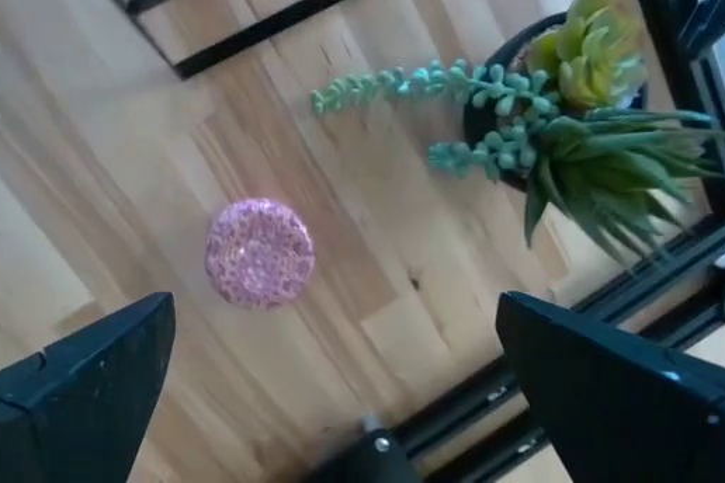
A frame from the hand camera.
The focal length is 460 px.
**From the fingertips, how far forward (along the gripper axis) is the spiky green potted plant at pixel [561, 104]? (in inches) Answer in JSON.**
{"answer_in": 5.7}

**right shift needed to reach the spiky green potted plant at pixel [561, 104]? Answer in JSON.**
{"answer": true}

